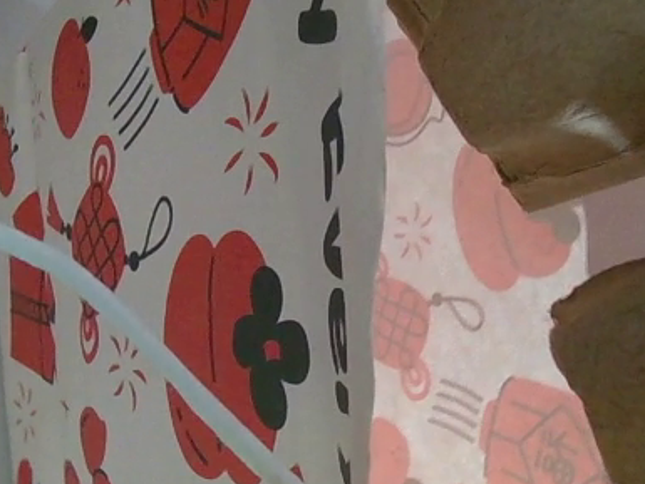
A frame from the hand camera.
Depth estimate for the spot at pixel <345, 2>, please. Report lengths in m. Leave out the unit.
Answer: 0.106
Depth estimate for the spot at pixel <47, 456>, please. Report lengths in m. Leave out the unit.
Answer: 0.244
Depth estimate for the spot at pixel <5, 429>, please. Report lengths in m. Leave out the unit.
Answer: 0.284
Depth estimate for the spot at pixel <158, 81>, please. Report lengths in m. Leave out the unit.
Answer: 0.164
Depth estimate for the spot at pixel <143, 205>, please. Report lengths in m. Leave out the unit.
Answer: 0.170
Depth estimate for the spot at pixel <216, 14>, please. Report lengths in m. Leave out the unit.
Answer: 0.142
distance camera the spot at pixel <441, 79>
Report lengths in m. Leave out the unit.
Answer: 0.106
